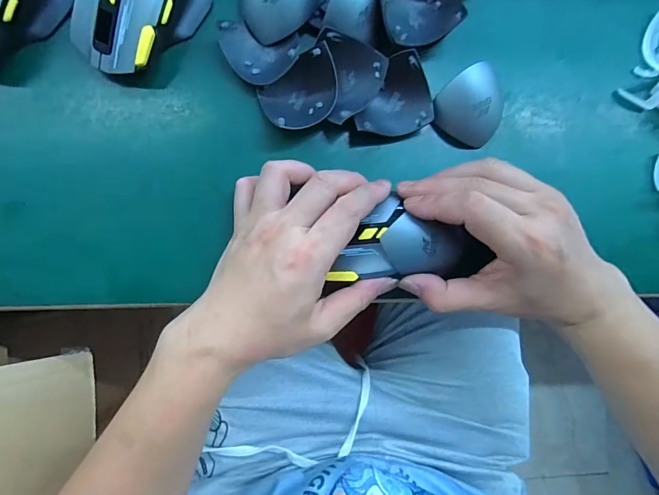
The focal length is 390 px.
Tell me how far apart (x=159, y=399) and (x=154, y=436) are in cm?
2.1

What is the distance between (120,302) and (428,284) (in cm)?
22.2

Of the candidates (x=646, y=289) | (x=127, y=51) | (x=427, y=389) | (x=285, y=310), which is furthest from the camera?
(x=427, y=389)

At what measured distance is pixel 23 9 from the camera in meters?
0.262

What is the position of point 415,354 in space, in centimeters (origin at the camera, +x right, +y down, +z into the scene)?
(9.3, 11.7, 42.4)

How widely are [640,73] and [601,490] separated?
106.8cm

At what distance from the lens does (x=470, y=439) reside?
0.409 metres

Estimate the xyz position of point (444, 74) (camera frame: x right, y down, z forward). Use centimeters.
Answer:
(9.0, -13.6, 30.6)

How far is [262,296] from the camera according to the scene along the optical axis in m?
0.238

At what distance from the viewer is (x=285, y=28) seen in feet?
0.942

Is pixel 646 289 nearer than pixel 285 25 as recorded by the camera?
No

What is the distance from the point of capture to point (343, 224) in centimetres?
24.6

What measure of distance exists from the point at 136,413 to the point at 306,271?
14.0 cm

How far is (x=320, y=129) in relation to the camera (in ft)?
0.987

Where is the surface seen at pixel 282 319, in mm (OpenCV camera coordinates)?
(-30, 45, 241)

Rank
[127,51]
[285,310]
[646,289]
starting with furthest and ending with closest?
[646,289] → [127,51] → [285,310]

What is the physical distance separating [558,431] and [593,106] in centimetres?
95.6

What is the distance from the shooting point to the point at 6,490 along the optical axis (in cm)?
28.5

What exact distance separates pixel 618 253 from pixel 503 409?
20.0 cm

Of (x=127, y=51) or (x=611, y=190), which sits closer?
(x=127, y=51)

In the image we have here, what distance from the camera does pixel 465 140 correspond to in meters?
0.305

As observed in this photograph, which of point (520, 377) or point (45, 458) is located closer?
point (45, 458)

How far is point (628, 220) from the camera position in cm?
33.0
